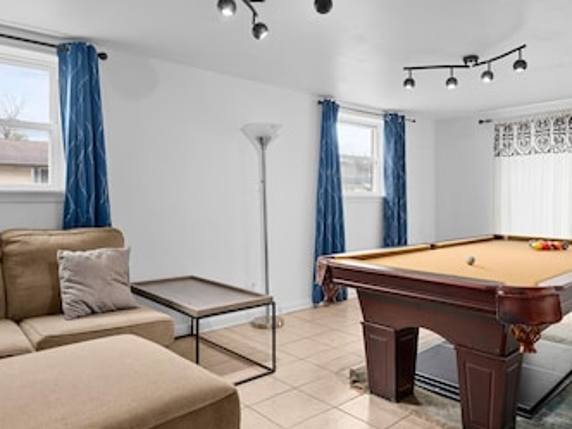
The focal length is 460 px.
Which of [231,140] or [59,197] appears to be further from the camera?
[231,140]

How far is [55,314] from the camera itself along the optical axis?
316 cm

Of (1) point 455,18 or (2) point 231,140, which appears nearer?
(1) point 455,18

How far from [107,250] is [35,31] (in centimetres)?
167

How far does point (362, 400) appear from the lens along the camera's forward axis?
2.75m

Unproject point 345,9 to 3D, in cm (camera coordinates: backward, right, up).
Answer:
(-278, 38, 126)

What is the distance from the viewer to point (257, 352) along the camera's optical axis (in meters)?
3.69

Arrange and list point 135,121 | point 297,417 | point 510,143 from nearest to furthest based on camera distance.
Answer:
1. point 297,417
2. point 135,121
3. point 510,143

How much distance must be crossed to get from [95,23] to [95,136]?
80 centimetres

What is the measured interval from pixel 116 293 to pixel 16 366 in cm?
118

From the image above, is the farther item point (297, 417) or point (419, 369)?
point (419, 369)

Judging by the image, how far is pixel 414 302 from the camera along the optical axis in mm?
2448

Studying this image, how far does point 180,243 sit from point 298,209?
4.60 feet

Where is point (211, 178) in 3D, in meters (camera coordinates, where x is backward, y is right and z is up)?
(-4.38, -0.67, 0.34)

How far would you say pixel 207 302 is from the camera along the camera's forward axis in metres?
3.24

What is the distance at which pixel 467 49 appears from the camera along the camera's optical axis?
11.1ft

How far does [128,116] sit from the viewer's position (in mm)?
3895

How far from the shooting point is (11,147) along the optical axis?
3.53 m

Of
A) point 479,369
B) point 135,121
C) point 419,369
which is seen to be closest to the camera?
point 479,369

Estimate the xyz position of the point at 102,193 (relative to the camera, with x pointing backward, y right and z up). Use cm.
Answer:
(-361, -135, 16)

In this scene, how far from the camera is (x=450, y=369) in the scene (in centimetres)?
301

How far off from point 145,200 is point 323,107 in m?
2.21

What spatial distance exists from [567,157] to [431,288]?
405cm
